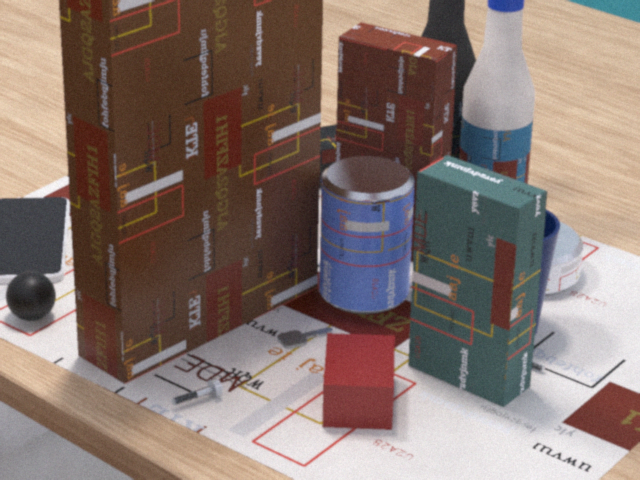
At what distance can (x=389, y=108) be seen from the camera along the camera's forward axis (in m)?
1.500

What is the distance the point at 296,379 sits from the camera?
1.393 m

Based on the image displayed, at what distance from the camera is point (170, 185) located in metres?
1.341

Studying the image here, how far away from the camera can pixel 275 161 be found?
1417 millimetres

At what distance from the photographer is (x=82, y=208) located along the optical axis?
1.341 m

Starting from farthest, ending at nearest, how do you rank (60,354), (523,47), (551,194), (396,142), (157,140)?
(523,47)
(551,194)
(396,142)
(60,354)
(157,140)

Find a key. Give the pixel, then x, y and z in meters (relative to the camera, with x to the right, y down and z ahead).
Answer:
[300,337], at (-0.015, 0.077, 1.441)

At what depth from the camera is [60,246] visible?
1551mm

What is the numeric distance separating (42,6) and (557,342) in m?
0.857

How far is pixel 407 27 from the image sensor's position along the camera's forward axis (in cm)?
201.7

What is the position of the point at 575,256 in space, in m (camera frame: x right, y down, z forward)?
(0.211, 0.014, 1.505)

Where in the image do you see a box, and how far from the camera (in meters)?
(476, 278), 1.333 meters

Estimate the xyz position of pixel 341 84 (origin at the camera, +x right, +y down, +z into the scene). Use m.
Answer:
(0.018, -0.129, 1.516)

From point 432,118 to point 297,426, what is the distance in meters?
0.296

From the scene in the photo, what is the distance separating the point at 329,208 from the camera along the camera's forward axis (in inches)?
56.94

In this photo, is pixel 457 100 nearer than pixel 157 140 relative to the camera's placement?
No

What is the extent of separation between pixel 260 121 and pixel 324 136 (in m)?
0.294

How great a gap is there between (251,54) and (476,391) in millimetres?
304
